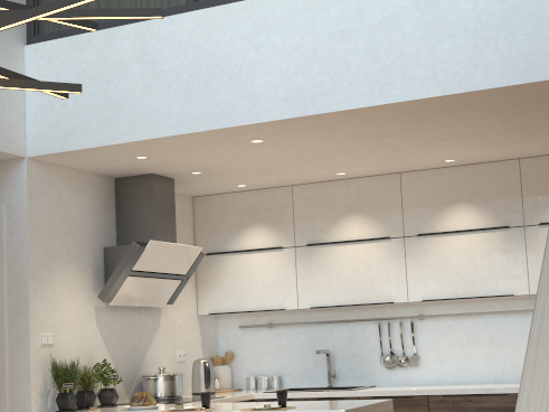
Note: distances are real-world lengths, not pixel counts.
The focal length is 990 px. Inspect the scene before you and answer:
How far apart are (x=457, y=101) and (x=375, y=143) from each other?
107cm

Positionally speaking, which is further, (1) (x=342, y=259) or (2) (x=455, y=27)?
(1) (x=342, y=259)

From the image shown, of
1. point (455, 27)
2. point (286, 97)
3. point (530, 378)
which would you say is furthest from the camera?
point (286, 97)

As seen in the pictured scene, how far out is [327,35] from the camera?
17.4ft

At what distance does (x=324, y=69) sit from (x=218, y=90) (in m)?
0.64

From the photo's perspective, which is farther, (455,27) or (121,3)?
(121,3)

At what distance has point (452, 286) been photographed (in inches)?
275

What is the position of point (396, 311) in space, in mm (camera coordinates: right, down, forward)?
(920, 798, 7467)

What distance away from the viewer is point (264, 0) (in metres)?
5.49

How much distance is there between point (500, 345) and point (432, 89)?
2753 millimetres

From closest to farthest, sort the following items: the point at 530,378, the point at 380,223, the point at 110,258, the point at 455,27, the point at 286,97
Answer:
1. the point at 530,378
2. the point at 455,27
3. the point at 286,97
4. the point at 110,258
5. the point at 380,223

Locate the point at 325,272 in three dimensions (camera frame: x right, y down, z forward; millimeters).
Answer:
(384, 498, 7395)

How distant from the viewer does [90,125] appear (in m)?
5.88

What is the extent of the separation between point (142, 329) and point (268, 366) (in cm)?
127

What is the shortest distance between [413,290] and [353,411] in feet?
6.83

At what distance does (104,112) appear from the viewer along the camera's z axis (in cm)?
585

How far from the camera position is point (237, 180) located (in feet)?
23.9

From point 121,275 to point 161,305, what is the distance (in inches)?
30.2

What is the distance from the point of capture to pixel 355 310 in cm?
760

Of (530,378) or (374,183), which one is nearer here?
(530,378)

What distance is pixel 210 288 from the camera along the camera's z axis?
7781mm

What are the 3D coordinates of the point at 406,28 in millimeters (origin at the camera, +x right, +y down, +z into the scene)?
(678, -910, 5126)

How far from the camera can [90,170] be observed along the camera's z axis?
6.59 meters
